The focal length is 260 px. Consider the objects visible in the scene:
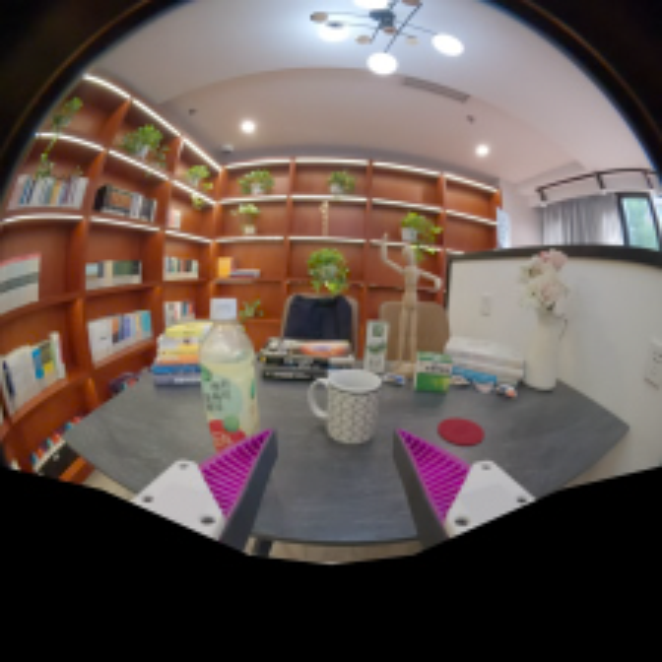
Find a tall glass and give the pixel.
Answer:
[376,341]

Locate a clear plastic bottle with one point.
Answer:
[226, 373]

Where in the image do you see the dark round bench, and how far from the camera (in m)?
[459,432], 0.380 m

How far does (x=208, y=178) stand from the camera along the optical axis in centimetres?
234.7

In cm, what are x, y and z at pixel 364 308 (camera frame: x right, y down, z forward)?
(33.5, -21.5, 266.7)

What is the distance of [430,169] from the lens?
224.6cm

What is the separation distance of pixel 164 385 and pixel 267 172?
247.8 centimetres

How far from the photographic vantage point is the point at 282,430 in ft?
1.300

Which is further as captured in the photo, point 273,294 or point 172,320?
point 273,294

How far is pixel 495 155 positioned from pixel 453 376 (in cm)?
258.9

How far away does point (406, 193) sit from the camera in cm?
246.9

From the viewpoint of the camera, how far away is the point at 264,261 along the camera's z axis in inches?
105.50

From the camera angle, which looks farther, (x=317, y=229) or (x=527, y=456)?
(x=317, y=229)

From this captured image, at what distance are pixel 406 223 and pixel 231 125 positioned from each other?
6.515ft

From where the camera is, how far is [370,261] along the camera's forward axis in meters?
2.600

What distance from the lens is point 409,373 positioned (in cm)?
64.9

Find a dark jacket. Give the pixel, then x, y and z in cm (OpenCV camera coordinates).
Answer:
(320, 311), at (-6.0, -8.8, 127.2)

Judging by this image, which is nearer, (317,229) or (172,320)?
(172,320)

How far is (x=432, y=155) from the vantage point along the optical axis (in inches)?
83.61

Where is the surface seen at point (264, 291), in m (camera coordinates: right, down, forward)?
(-0.744, -0.419, 2.733)

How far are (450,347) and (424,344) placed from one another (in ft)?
2.023

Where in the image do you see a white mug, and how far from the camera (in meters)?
(350, 406), 0.352 meters
